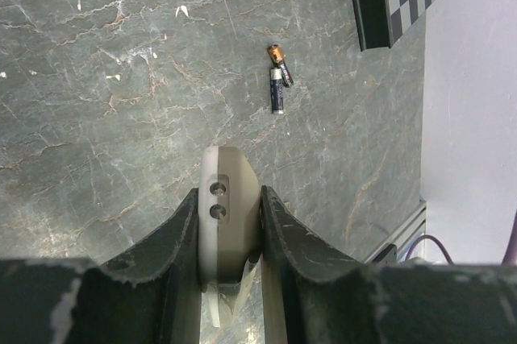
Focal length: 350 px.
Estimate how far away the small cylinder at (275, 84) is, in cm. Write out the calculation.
Real span ~ 4.1 cm
Opposite edges: (275, 68), (277, 113)
Span in pixels = sqrt((277 - 275)**2 + (113 - 68)**2) = 45 px
Depth = focal length * real span / span in pixels = 350 * 4.1 / 45 = 31.9 cm
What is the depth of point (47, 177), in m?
0.188
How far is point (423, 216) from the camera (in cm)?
74.9
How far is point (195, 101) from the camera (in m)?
0.259
